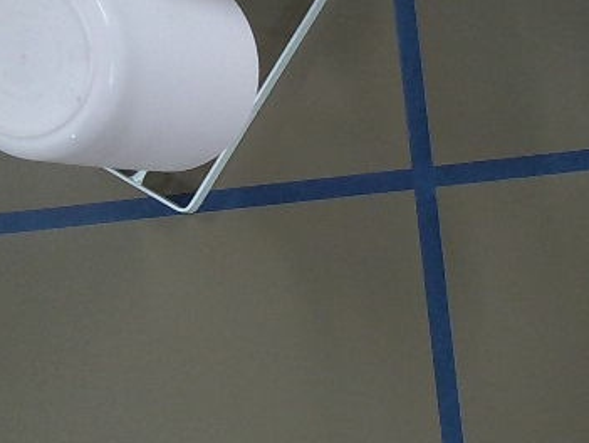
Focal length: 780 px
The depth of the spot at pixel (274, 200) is 37.3 centimeters.
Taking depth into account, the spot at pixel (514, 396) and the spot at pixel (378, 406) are 6.4 centimeters apart.
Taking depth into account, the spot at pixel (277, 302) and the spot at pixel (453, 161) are 10.7 centimeters apart.
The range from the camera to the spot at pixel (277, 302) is 37.1 centimeters.
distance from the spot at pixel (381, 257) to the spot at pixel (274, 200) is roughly 5.8 centimeters
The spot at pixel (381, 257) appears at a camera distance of 36.6 centimeters.
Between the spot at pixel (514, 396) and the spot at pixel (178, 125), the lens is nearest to the spot at pixel (178, 125).
